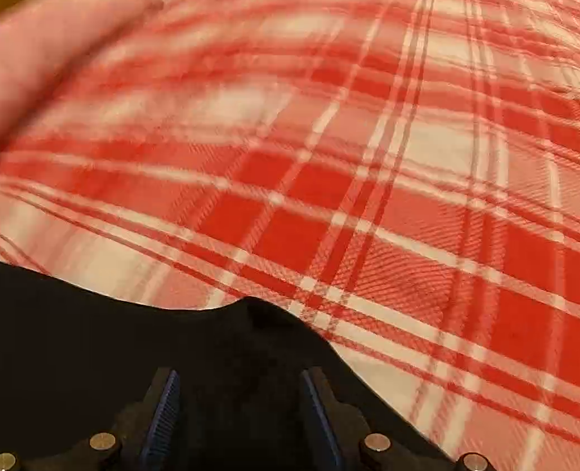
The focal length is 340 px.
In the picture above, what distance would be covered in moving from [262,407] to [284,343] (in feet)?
0.092

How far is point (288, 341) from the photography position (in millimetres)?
135

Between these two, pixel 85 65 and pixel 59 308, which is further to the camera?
pixel 85 65

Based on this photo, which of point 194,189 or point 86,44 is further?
point 86,44

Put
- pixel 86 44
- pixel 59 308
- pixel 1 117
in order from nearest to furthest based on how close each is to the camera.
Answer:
pixel 59 308
pixel 1 117
pixel 86 44

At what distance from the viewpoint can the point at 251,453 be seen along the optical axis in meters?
0.105

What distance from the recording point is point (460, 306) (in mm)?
135

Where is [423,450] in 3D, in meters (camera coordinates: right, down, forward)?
(0.052, 0.075, 0.100)

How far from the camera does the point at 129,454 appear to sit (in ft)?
0.206

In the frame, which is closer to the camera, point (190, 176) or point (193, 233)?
point (193, 233)

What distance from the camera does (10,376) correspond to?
5.20 inches

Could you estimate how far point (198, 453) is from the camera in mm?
105

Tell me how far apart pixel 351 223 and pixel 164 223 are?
10.6 centimetres

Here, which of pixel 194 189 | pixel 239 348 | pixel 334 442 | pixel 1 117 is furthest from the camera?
pixel 1 117

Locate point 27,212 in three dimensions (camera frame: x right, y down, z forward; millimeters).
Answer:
(-234, -30, 244)

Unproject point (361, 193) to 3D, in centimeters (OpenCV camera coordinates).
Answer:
(3.9, -2.3, 18.1)

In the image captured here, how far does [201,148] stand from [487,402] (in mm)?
222

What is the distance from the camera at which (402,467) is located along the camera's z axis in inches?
2.48

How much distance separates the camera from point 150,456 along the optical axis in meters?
0.065

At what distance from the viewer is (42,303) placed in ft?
0.534

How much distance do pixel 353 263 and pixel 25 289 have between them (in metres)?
0.200

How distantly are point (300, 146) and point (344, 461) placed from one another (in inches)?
7.01

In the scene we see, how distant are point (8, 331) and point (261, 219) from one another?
0.171m
